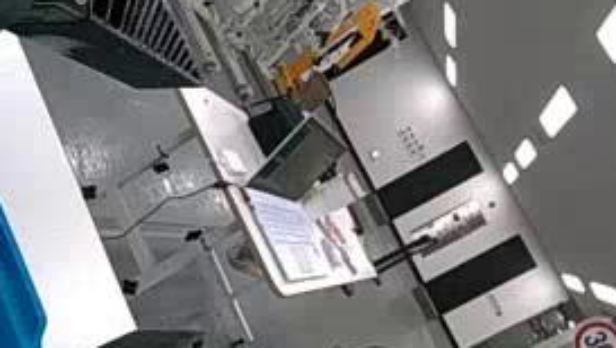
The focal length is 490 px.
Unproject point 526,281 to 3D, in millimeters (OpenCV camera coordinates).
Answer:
(4274, 2092, 8989)

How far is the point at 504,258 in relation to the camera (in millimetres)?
9051

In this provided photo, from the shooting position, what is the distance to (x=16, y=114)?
0.52m

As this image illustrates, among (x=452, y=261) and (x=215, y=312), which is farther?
(x=452, y=261)

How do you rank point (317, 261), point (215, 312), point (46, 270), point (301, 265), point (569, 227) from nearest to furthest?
point (46, 270) < point (301, 265) < point (317, 261) < point (215, 312) < point (569, 227)

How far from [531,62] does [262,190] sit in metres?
4.65

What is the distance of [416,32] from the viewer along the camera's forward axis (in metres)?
8.66

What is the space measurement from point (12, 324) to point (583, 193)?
609.7 centimetres

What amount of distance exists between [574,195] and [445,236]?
11.790ft

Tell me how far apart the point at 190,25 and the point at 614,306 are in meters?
6.49

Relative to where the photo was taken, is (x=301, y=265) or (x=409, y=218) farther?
(x=409, y=218)

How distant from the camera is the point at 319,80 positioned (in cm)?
470.0

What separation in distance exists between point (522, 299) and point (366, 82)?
5134mm

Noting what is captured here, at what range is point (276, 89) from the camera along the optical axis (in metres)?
6.28

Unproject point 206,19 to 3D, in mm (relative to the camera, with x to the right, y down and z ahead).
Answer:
(-860, -1342, 4521)

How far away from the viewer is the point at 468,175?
8.91 metres

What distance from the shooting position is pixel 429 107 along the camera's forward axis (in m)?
8.72

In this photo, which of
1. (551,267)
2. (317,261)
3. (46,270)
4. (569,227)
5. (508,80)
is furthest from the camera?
(551,267)

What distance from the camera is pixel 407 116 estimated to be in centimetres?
877.7

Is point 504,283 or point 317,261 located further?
point 504,283

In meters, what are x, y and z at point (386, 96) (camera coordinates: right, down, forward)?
(1.437, -1.390, 8.786)

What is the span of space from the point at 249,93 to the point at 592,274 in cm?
562.6

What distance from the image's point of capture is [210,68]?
406.7 cm
